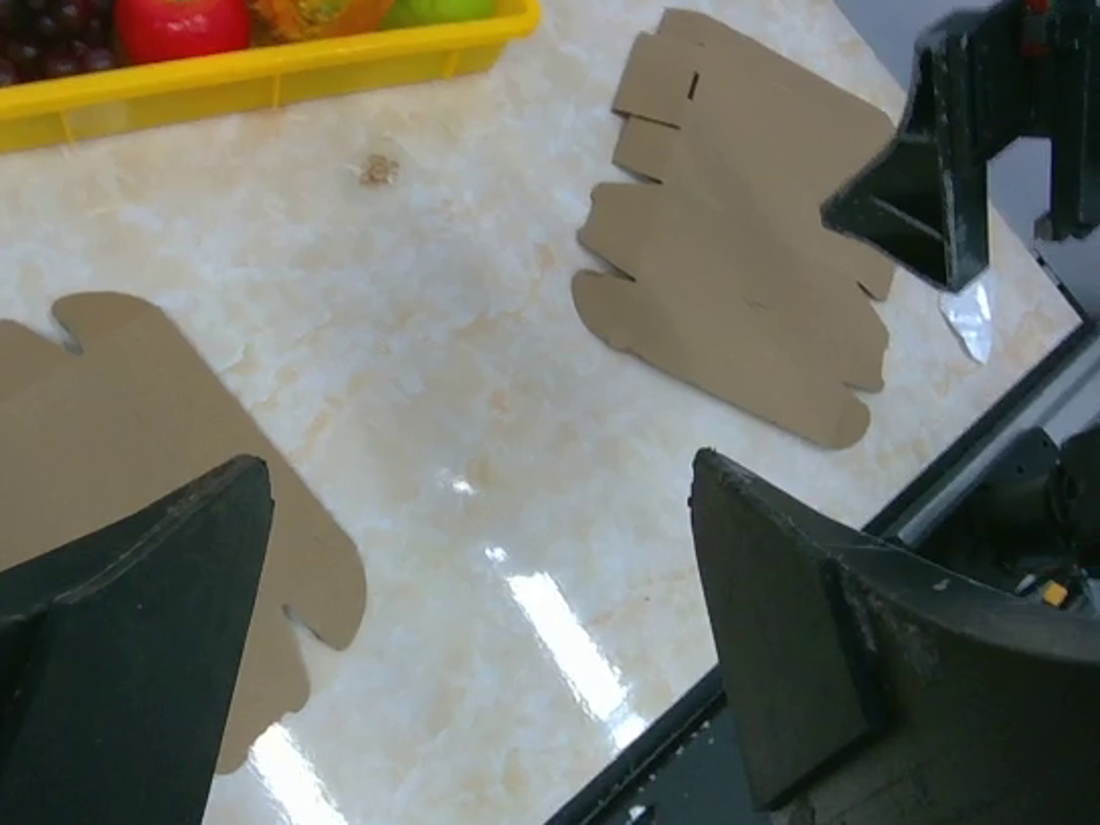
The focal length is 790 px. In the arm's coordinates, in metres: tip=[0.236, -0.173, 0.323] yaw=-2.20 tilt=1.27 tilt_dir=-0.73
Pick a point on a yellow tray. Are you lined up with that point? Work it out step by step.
Yellow tray: pixel (219, 87)
Where the gripper would land, going straight down: (316, 615)
Error right in the image ≈ -0.084 m
Error up in the image ≈ 0.295 m
Image right, in the arm's axes = (cos(yaw), sin(yaw)) = (cos(-2.20), sin(-2.20)) = (-0.589, -0.808)
Image up, in the arm's axes = (-sin(yaw), cos(yaw)) = (0.808, -0.589)
Move = error right * image right + error up * image up = -0.084 * (-0.589, -0.808) + 0.295 * (0.808, -0.589) = (0.288, -0.106) m
New position = tip + move = (0.236, -0.173) + (0.288, -0.106) = (0.524, -0.279) m
Length of the move = sqrt(0.288^2 + (-0.106)^2) = 0.307 m
Lined up (within 0.02 m)? 0.307 >= 0.02, so no
